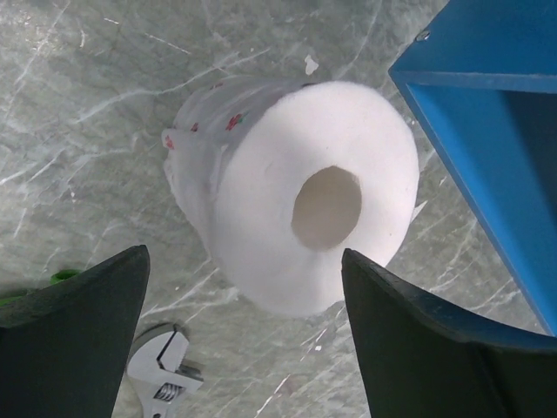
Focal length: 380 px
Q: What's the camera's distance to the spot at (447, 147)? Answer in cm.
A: 33.9 cm
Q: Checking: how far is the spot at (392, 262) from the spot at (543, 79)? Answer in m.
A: 0.212 m
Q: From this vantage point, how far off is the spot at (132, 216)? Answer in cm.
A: 24.9 cm
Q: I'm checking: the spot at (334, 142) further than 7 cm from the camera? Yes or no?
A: Yes
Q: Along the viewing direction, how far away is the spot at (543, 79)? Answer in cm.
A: 20.1 cm
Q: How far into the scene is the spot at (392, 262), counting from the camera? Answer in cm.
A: 37.4 cm
